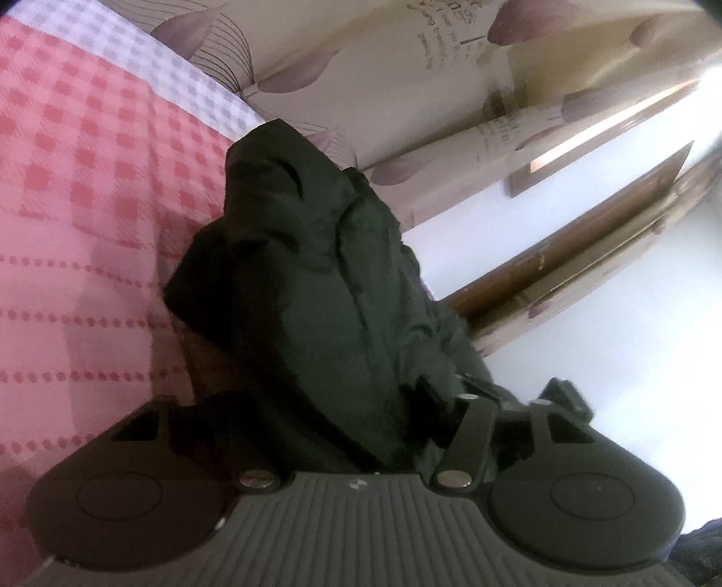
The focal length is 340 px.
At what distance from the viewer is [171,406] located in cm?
8.4

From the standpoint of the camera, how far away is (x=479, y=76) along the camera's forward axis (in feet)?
1.222

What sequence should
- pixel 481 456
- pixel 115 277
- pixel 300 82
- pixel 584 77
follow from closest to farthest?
pixel 481 456
pixel 115 277
pixel 300 82
pixel 584 77

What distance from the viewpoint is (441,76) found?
1.164 feet

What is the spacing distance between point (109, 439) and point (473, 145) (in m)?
0.554

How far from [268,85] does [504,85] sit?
36.3cm

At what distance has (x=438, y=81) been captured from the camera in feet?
1.189

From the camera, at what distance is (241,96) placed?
307mm

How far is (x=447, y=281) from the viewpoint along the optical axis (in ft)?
3.764

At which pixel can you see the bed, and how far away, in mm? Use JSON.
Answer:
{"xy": [90, 190], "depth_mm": 98}

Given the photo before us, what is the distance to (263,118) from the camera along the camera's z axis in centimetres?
34.2

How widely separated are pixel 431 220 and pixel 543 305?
1162 mm

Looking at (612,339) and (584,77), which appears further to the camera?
(612,339)

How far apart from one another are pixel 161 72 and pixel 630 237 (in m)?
2.007

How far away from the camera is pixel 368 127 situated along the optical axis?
418 mm

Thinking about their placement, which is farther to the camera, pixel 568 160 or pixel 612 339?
pixel 612 339

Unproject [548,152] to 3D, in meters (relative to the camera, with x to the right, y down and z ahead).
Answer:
(0.452, -0.353, 0.640)

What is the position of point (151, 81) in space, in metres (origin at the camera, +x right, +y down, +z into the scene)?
(-0.155, -0.166, 0.175)
